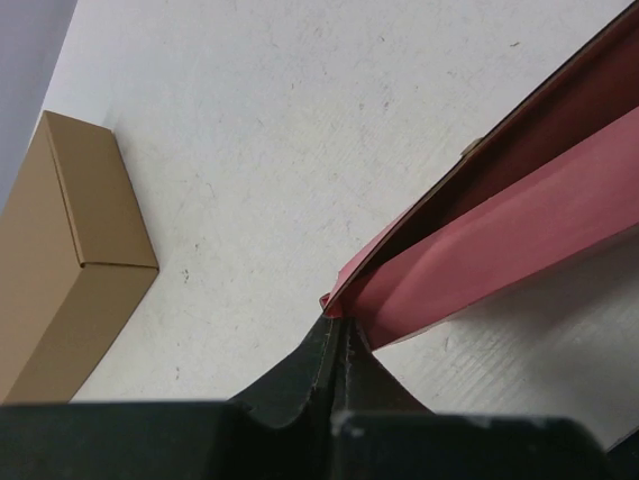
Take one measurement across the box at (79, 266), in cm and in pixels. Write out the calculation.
Actual size ≈ 26.2 cm
Endpoints: (79, 121), (79, 387)
Size in the image = 387 - 121 = 266 px
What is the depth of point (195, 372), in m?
0.331
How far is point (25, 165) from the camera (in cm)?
42.0
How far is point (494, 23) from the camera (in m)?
0.200
